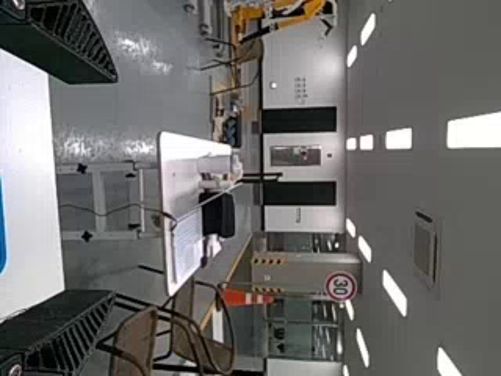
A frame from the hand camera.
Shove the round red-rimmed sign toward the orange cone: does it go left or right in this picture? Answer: left
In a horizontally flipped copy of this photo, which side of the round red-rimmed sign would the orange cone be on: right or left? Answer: right
